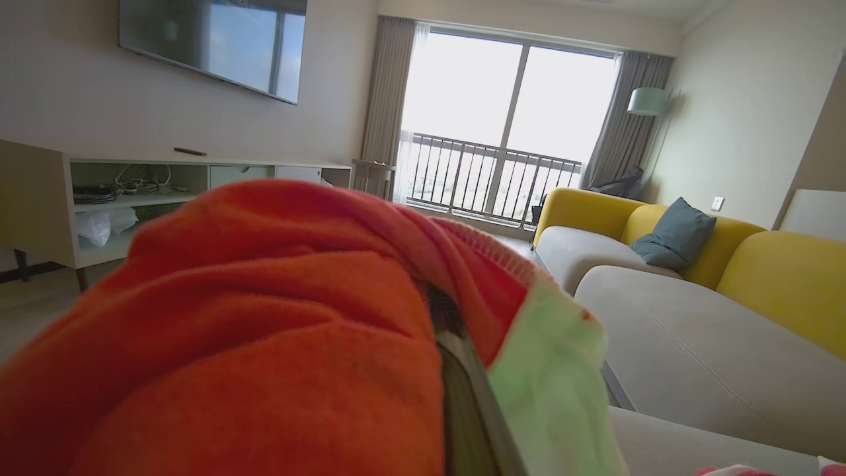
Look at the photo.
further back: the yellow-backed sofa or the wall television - The yellow-backed sofa
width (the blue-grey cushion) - 0.33 m
